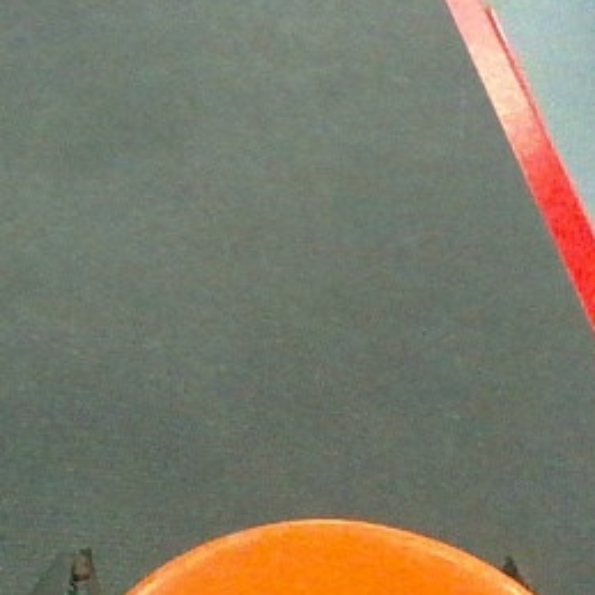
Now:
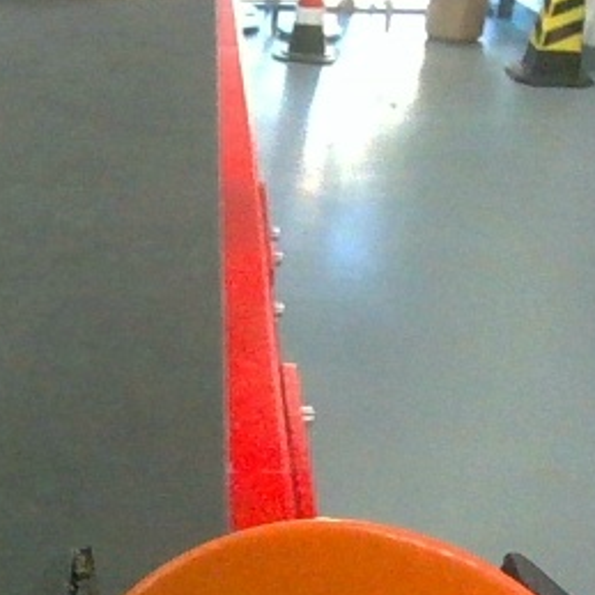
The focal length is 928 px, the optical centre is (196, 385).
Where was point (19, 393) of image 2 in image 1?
[365, 284]
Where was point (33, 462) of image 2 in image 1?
[426, 384]
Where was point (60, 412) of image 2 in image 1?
[421, 314]
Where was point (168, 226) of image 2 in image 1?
[417, 57]
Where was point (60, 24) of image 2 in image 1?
out of view
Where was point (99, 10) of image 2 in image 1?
out of view
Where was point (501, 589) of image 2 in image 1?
on the gripper
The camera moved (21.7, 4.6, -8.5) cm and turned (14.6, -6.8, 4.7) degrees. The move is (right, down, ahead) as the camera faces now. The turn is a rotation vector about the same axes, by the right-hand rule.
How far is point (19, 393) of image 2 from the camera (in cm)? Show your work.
Same point in image 1: (365, 284)
Lens distortion: small
Without the rotation = (365, 284) rotated by (-14.6, 6.8, -4.7) degrees = (484, 504)
Parallax in x = 484 - 19 = 465 px
Pixels from centre = 484 - 196 = 288 px
Depth = (focal length * move right - pixels from centre * move ahead) / parallax = (928 * 21.7 - 288 * (-8.5)) / 465 = (20137.6 - (-2448)) / 465 = 22585.6 / 465 = 48.6 cm
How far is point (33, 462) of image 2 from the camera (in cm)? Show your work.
Same point in image 1: (426, 384)
Lens distortion: small
Without the rotation = (426, 384) rotated by (-14.6, 6.8, -4.7) degrees = (566, 605)
Parallax in x = 566 - 33 = 533 px
Pixels from centre = 566 - 196 = 370 px
Depth = (focal length * move right - pixels from centre * move ahead) / parallax = (928 * 21.7 - 370 * (-8.5)) / 533 = (20137.6 - (-3145)) / 533 = 23282.6 / 533 = 43.7 cm
